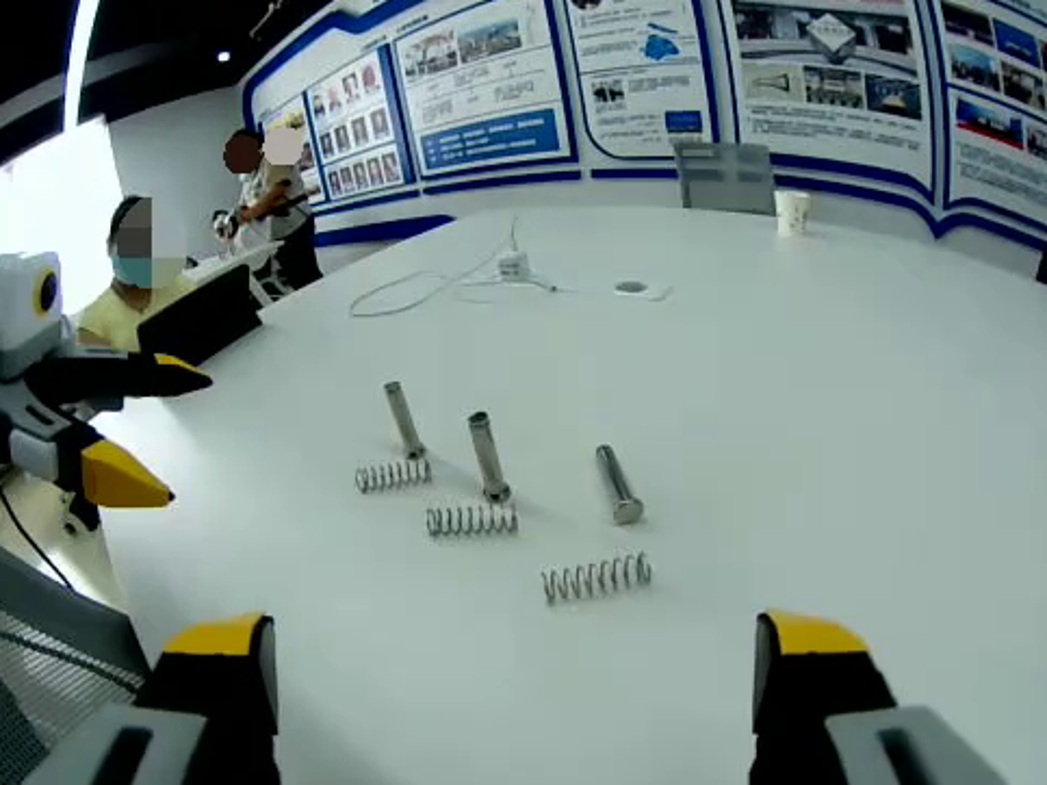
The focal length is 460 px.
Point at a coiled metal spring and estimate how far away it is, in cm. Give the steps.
Location: (477, 519)
Endpoints: (427, 521), (516, 517)
Apparent span = √((516 − 427)² + (521 − 517)²) = 89 px
Real span ≈ 5.1 cm
Depth = focal length × real span ÷ apparent span = 460 × 5.1 ÷ 89 = 26.4 cm
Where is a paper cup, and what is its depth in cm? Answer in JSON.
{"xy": [792, 204], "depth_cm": 66.9}
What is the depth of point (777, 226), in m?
0.778
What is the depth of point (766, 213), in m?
1.549
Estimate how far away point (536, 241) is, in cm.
82.7
